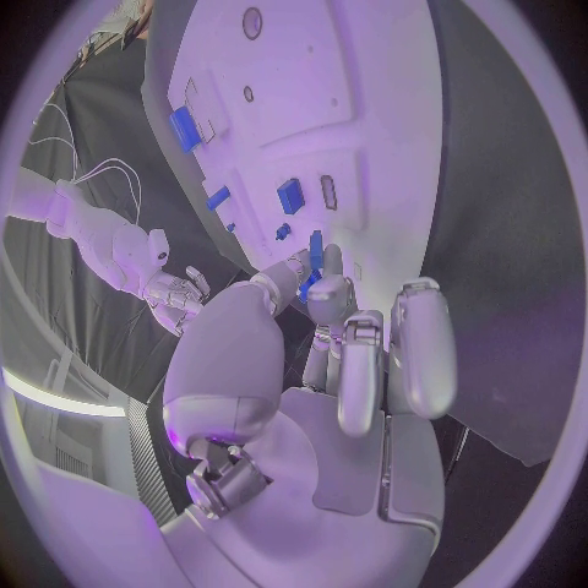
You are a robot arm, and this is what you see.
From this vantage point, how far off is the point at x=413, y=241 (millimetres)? 100 mm
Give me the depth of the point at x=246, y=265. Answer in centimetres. 48.2 cm
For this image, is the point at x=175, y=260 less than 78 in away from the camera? yes
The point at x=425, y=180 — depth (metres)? 0.071 m
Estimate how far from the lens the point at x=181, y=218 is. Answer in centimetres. 82.1 cm
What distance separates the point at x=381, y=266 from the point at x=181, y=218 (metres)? 1.094 m
